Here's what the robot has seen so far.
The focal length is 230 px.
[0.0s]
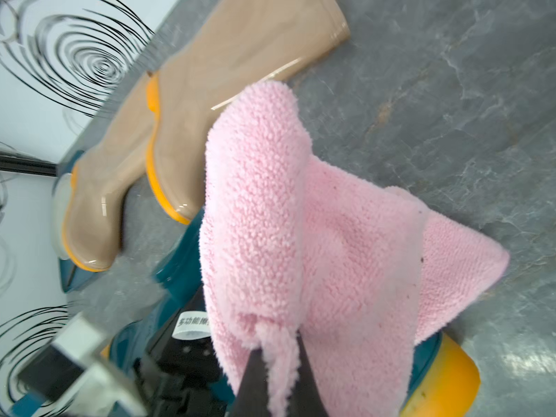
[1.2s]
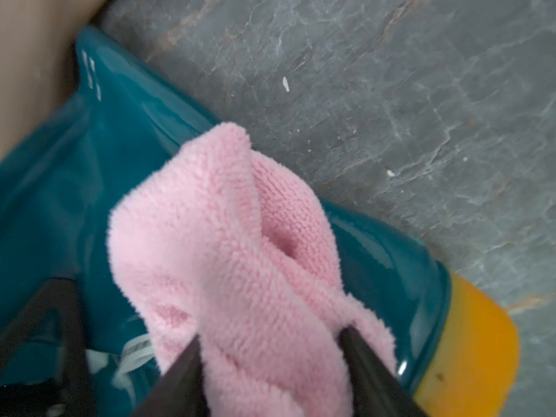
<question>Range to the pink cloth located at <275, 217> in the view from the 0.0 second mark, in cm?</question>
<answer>8.0 centimetres</answer>
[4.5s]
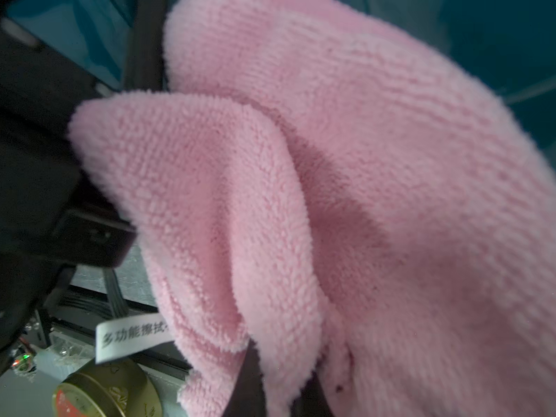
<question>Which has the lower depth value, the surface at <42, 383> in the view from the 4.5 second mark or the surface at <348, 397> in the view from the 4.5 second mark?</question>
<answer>the surface at <348, 397> in the view from the 4.5 second mark</answer>
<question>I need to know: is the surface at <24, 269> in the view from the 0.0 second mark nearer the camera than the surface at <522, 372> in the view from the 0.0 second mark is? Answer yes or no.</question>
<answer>no</answer>
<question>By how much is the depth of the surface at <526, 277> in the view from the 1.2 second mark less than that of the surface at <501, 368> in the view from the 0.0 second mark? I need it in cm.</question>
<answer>5.4 centimetres</answer>
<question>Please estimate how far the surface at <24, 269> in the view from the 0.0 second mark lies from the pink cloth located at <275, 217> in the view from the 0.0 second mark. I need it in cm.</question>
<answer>90.0 centimetres</answer>
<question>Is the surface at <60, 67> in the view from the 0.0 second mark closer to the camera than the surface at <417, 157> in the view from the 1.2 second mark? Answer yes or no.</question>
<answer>no</answer>
